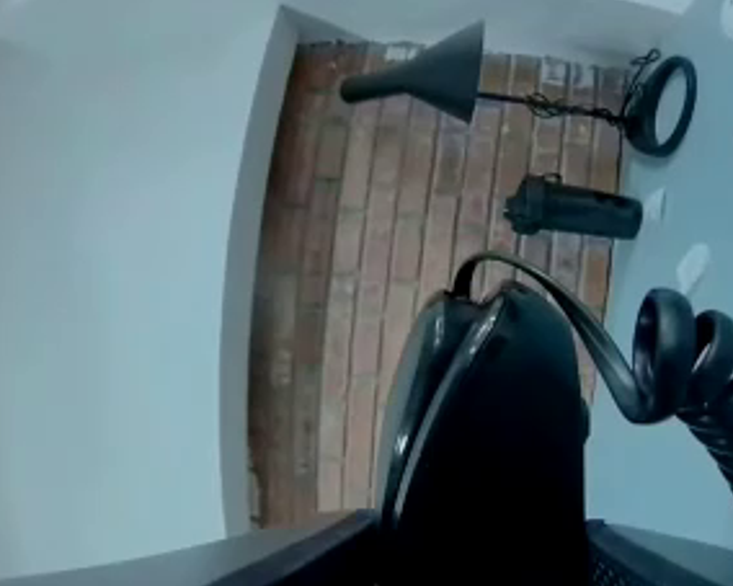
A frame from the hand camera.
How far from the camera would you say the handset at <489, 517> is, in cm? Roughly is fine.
7 cm.

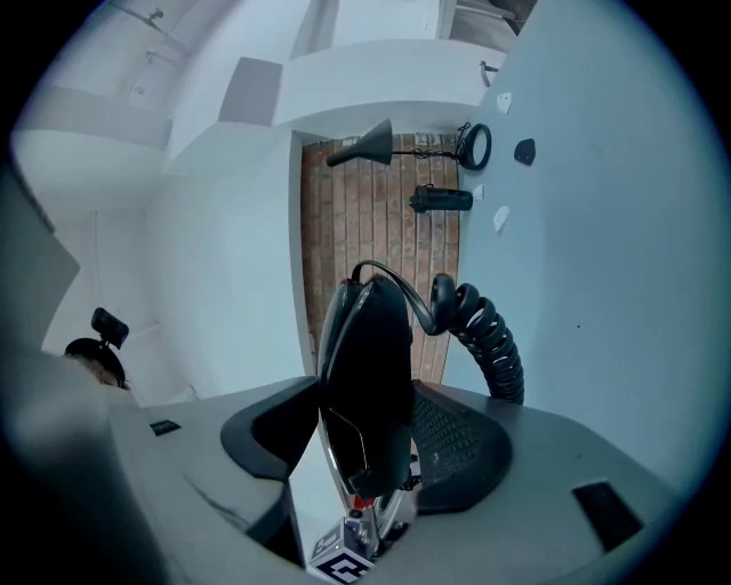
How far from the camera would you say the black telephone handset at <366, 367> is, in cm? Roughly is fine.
7 cm.

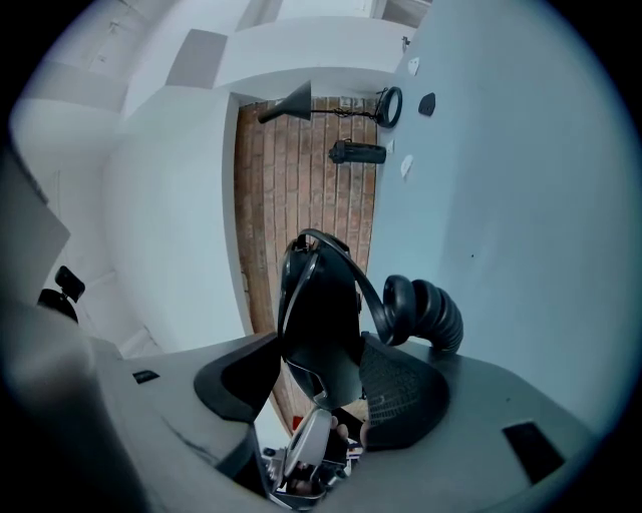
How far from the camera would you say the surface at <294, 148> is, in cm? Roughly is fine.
59 cm.

